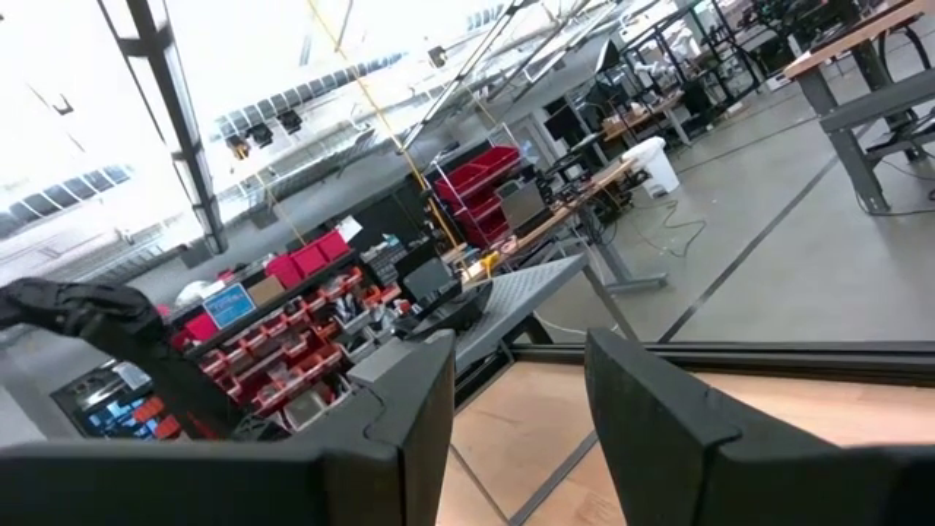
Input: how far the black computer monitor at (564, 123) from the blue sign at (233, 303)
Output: 3.720 m
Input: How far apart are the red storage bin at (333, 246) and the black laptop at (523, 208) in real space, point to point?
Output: 1.198 m
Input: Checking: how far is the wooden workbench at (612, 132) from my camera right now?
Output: 4.867 m
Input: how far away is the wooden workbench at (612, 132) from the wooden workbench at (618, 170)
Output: 2.056 m
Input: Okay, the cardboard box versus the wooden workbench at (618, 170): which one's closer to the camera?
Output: The cardboard box
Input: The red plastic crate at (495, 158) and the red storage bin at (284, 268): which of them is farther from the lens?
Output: The red plastic crate
